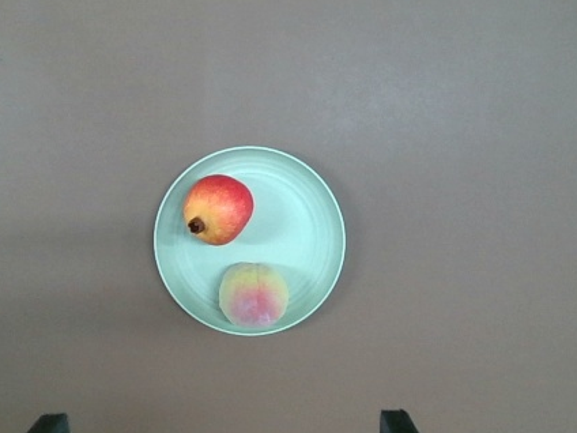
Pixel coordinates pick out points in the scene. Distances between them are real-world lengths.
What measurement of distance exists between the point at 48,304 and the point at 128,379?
138 mm

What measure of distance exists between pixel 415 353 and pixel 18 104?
0.570 m

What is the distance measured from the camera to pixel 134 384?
655 millimetres

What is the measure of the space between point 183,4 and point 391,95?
26.2 cm

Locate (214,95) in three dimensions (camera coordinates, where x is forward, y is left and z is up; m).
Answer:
(0.617, 0.087, 0.141)

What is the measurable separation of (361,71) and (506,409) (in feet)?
1.487

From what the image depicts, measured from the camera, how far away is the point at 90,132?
61.9 cm

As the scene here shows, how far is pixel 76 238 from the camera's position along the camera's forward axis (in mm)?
634

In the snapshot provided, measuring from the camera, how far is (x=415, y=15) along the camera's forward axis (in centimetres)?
61.0

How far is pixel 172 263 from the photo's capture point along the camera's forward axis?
2.043 ft

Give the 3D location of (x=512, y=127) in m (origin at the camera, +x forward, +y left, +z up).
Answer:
(0.626, -0.259, 0.103)

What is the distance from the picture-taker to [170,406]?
0.659m

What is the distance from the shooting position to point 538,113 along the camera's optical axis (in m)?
0.625

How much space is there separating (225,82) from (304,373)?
0.368 m

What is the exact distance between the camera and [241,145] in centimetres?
62.5

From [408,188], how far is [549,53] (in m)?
0.218

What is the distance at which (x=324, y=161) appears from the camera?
62.8cm

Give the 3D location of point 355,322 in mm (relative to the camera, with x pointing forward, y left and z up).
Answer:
(651, -82, -130)
